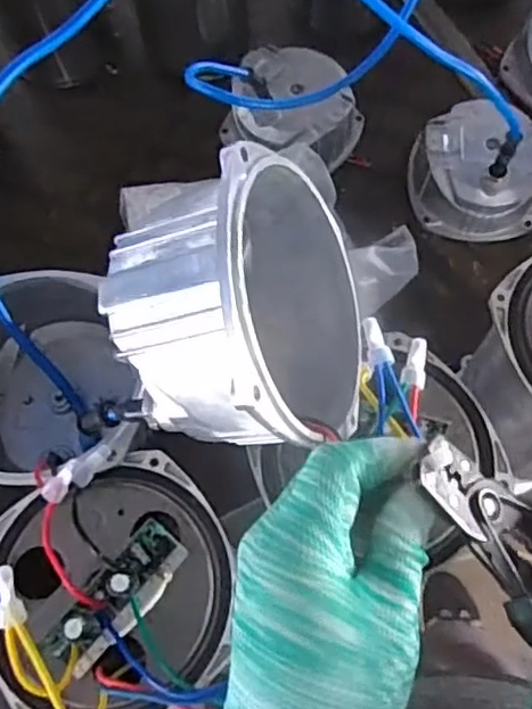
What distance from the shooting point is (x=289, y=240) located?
14.66 inches

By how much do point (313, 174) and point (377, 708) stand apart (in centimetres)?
46.8

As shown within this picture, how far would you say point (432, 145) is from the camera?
0.66 metres

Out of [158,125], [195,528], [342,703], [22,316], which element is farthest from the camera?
[158,125]

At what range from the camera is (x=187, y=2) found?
70.5 centimetres

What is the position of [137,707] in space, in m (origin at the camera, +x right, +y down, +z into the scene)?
(-0.063, 0.172, 0.346)

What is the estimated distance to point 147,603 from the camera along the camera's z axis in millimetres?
366

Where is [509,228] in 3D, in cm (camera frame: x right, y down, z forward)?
(24.5, -12.7, 69.6)

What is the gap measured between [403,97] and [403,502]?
605 mm

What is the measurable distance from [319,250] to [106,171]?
0.47m

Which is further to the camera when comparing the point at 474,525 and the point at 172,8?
the point at 172,8

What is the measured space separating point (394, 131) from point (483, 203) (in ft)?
0.60

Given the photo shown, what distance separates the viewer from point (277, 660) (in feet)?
0.86

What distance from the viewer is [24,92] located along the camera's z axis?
2.659 feet

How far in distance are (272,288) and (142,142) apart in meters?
0.45

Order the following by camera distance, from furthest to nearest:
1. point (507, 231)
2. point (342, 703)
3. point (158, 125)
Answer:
point (158, 125) → point (507, 231) → point (342, 703)

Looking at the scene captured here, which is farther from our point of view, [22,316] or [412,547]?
[22,316]

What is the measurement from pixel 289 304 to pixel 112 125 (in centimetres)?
49.6

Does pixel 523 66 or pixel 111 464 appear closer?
pixel 111 464

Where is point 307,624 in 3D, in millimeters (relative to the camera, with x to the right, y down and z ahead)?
(15, 99, 261)

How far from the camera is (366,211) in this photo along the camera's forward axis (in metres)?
0.71

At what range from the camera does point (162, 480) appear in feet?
1.30

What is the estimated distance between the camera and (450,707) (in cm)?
40.4
